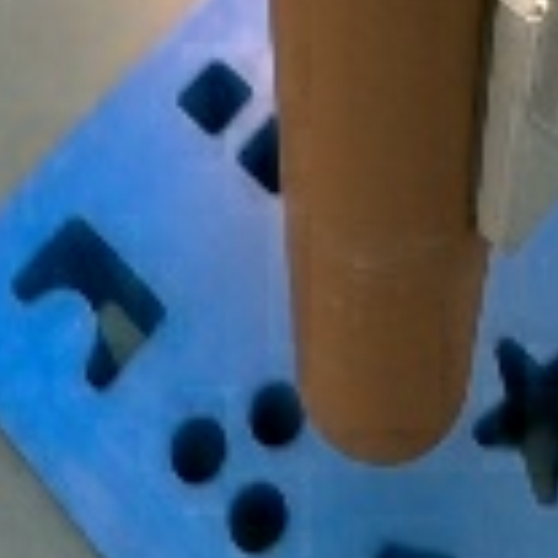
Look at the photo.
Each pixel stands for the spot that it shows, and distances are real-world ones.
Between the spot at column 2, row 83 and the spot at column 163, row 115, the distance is 11.9 centimetres.
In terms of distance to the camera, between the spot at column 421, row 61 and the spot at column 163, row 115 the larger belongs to the spot at column 163, row 115.
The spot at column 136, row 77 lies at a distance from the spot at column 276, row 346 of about 10.7 centimetres.
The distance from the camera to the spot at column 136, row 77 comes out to 33.8 centimetres.
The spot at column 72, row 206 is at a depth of 31.7 centimetres.
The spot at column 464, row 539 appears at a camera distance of 25.5 centimetres.
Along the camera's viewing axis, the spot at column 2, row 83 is 41.0 centimetres out.
